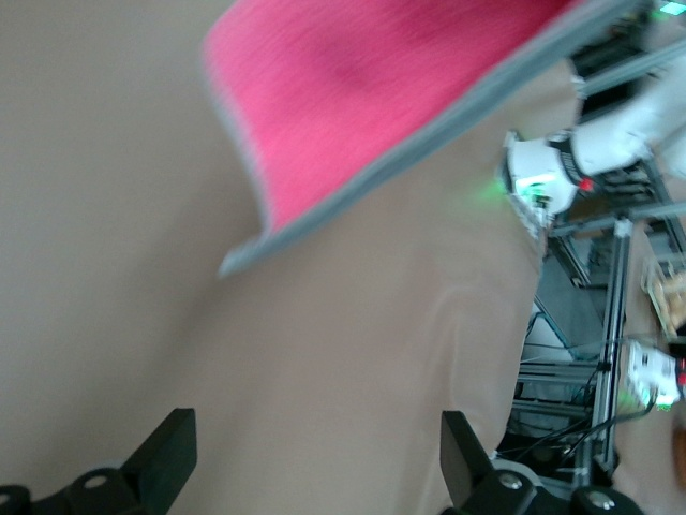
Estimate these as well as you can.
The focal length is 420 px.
Lateral shift needed to align the end effector with the pink towel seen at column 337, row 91?
0.5 cm to the right.
Should the gripper go up or down in the onboard camera view so it's aimed squarely at the pink towel?
Up.
